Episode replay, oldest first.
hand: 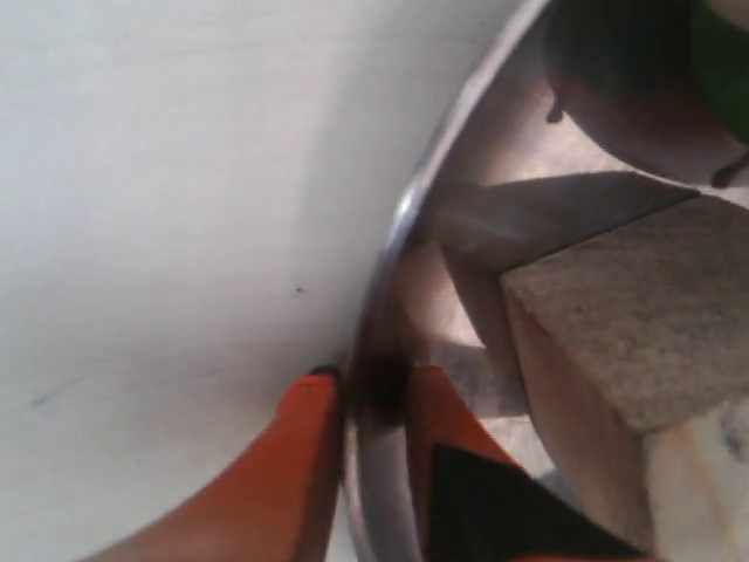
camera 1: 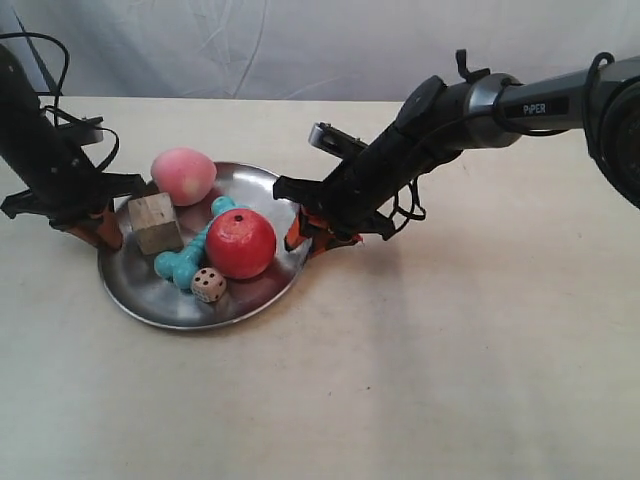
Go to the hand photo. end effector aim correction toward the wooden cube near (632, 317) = Right by 4 centimeters, up by 3 centimeters
